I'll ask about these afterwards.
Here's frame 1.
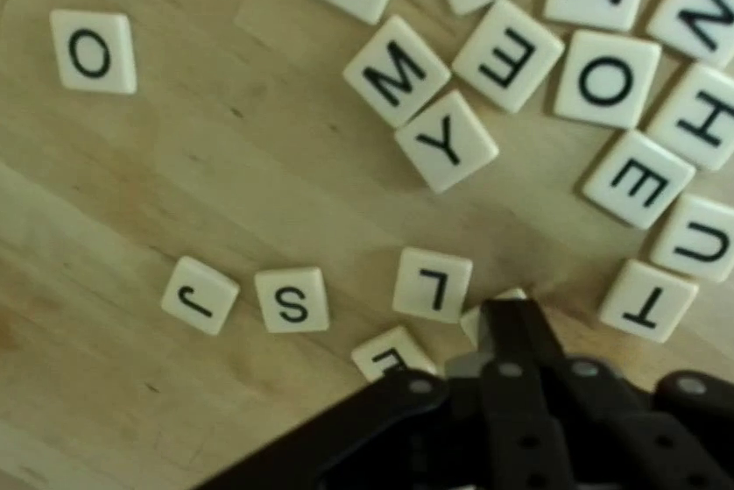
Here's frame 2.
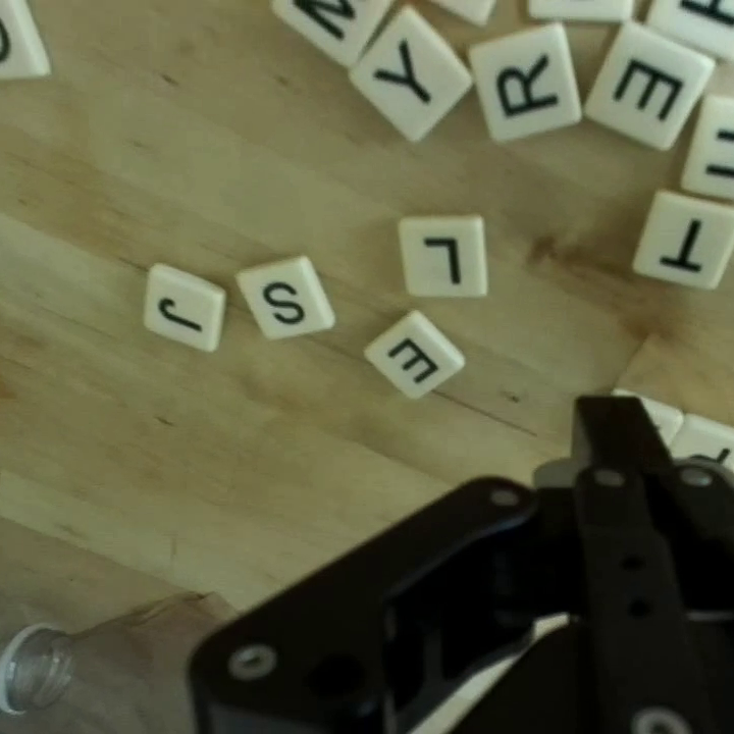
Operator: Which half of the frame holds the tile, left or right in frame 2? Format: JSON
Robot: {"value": "right"}
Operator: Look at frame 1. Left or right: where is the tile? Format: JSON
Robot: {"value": "right"}
